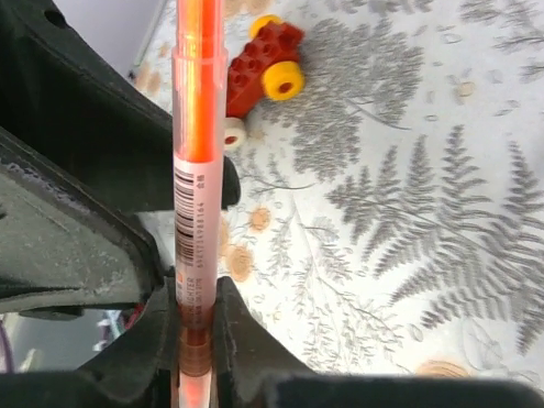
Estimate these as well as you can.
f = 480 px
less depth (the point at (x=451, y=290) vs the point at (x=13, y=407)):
The point at (x=13, y=407).
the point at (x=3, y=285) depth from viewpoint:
4 in.
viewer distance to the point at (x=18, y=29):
5 in.
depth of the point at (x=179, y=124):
4 in.
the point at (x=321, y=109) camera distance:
13 in.
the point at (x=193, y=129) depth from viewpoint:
4 in.
